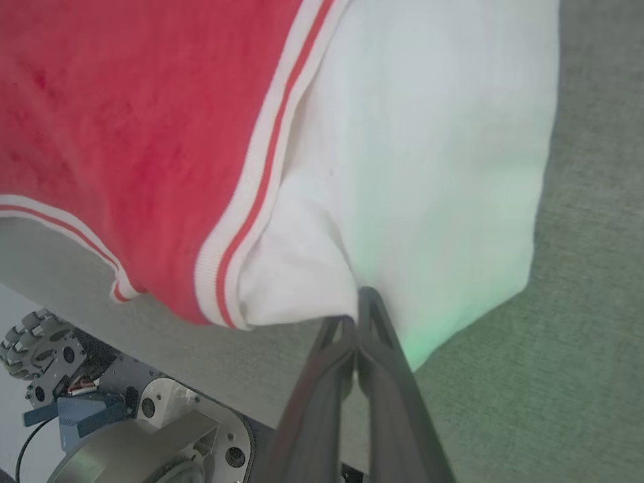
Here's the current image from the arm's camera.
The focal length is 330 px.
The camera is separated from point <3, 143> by 0.188 metres.
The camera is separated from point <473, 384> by 0.125 metres.
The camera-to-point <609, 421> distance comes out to 0.108 metres.
